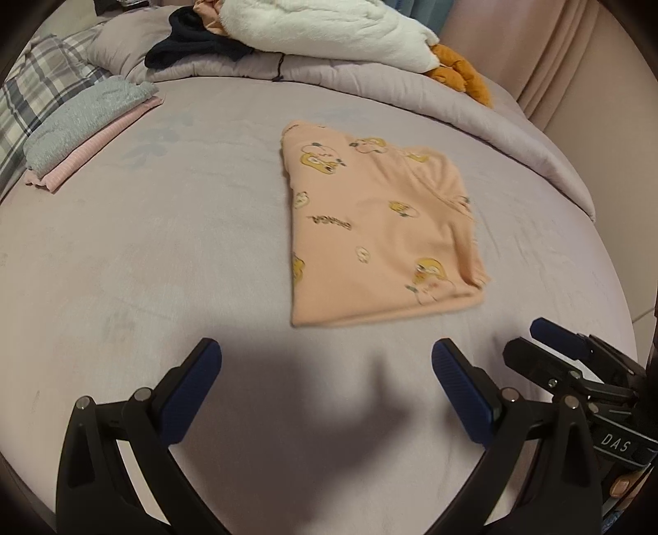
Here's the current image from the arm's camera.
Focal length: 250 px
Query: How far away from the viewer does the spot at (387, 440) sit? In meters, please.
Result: 0.142 meters.
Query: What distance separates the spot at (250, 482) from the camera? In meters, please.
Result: 0.113 meters.
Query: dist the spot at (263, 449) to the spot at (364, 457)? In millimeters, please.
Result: 63 millimeters.
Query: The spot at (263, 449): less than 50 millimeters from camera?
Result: No.
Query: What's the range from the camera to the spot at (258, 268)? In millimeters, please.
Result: 187 millimeters.
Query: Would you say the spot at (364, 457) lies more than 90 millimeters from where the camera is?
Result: Yes.
